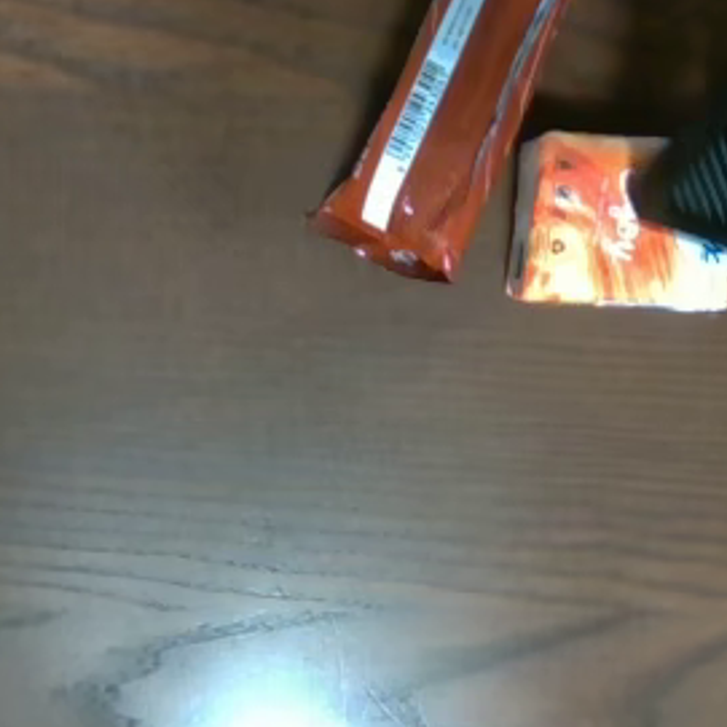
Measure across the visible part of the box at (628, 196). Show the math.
Physical span ≈ 5.3 cm
Opposite edges: (622, 305), (632, 136)
Span in pixels = √((632 − 622)² + (305 − 136)²) = 169 px
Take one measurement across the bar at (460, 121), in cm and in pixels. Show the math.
Physical span ≈ 4.1 cm
Opposite edges: (396, 89), (511, 147)
Span in pixels = √((511 − 396)² + (147 − 89)²) = 129 px
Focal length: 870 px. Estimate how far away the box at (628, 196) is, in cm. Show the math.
Distance = focal length × physical span ÷ span in pixels = 870 × 5.3 ÷ 169 = 27.3 cm
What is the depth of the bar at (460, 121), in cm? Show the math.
Distance = focal length × physical span ÷ span in pixels = 870 × 4.1 ÷ 129 = 27.7 cm
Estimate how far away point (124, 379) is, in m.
0.307
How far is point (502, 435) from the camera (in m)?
0.319
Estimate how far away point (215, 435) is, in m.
0.312
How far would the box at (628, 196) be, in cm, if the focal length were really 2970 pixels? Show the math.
Distance = focal length × physical span ÷ span in pixels = 2970 × 5.3 ÷ 169 = 93.1 cm
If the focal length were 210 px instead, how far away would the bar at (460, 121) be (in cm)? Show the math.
Distance = focal length × physical span ÷ span in pixels = 210 × 4.1 ÷ 129 = 6.7 cm
